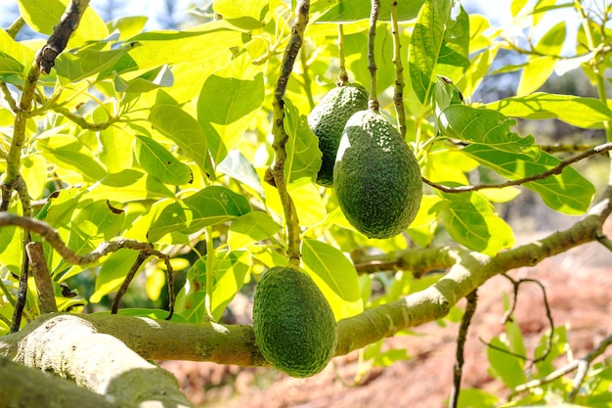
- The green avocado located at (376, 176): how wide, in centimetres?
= 6.2
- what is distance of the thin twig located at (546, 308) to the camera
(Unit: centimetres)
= 110.4
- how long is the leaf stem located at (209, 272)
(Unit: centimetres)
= 7.8
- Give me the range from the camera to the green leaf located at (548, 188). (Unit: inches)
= 33.6
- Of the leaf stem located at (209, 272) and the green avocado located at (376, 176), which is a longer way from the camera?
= leaf stem
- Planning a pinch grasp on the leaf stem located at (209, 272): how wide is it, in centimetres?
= 0.6
